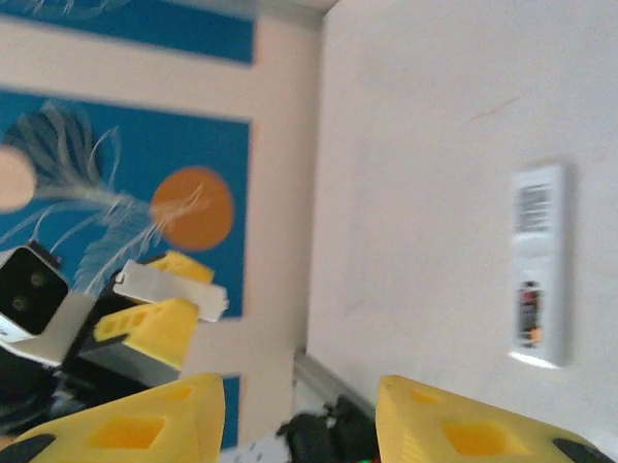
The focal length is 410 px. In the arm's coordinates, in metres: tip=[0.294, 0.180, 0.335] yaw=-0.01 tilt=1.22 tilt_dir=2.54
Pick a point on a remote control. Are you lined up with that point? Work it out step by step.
Remote control: at (541, 266)
Where the gripper would land if lowered straight down: right of the picture
Error right in the picture: about -0.156 m
Error up in the picture: about 0.041 m
Picture right, in the arm's axes = (cos(yaw), sin(yaw)) = (cos(-0.01), sin(-0.01)) = (1.000, -0.010)
Picture up, in the arm's axes = (-sin(yaw), cos(yaw)) = (0.010, 1.000)
Move = error right * picture right + error up * picture up = -0.156 * (1.000, -0.010) + 0.041 * (0.010, 1.000) = (-0.156, 0.043) m
Target = tip + move = (0.294, 0.180) + (-0.156, 0.043) = (0.138, 0.223) m
Length of the move = sqrt((-0.156)^2 + 0.043^2) = 0.162 m
Lined up (within 0.02 m)? 0.162 >= 0.02, so no
